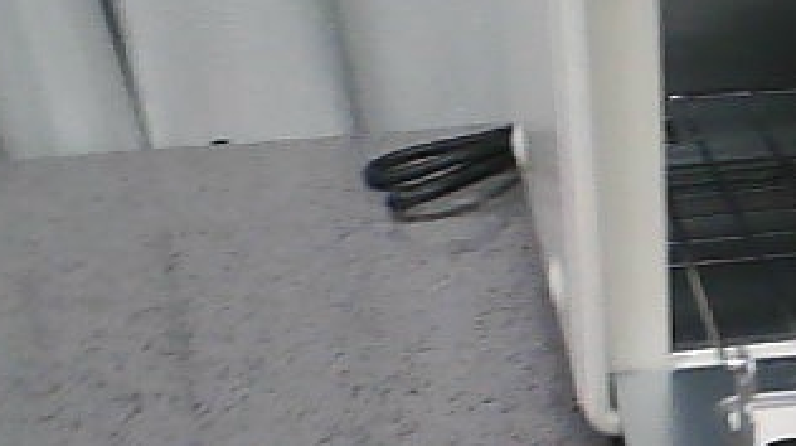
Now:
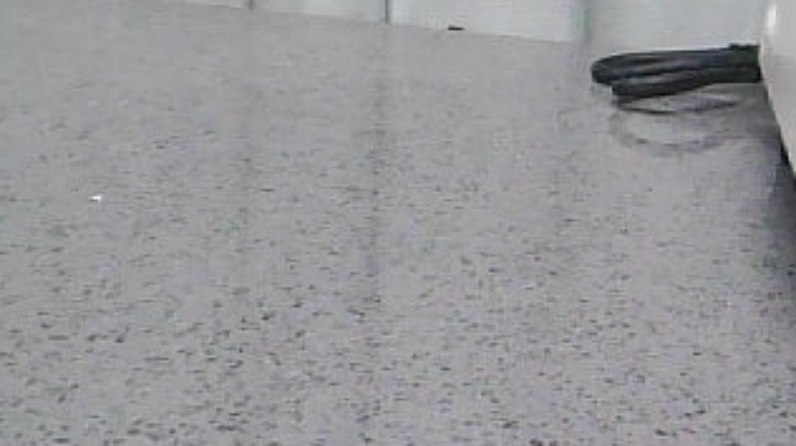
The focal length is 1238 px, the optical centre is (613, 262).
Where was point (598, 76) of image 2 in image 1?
[372, 183]
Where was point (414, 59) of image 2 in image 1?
[181, 194]
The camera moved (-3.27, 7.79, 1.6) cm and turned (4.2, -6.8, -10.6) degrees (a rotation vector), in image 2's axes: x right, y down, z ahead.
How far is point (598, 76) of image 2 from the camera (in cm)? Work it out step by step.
Same point in image 1: (372, 183)
Lens distortion: small
Without the rotation = (372, 183) rotated by (-4.2, 6.8, 10.6) degrees = (531, 245)
Disparity in y = 245 − 76 = 169 px
Pixels from centre = 245 − 262 = -17 px
Depth = (focal length × move down − pixels from centre × move ahead) ÷ disparity = (1238 × 7.79 − (-17) × 1.6) ÷ 169 = (9644.02 − (-27.2)) ÷ 169 = 9671.22 ÷ 169 = 57.2 cm
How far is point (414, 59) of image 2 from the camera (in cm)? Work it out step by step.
Same point in image 1: (181, 194)
Lens distortion: small
Without the rotation = (181, 194) rotated by (-4.2, 6.8, 10.6) degrees = (351, 223)
Disparity in y = 223 − 59 = 164 px
Pixels from centre = 223 − 262 = -39 px
Depth = (focal length × move down − pixels from centre × move ahead) ÷ disparity = (1238 × 7.79 − (-39) × 1.6) ÷ 164 = (9644.02 − (-62.4)) ÷ 164 = 9706.42 ÷ 164 = 59.2 cm
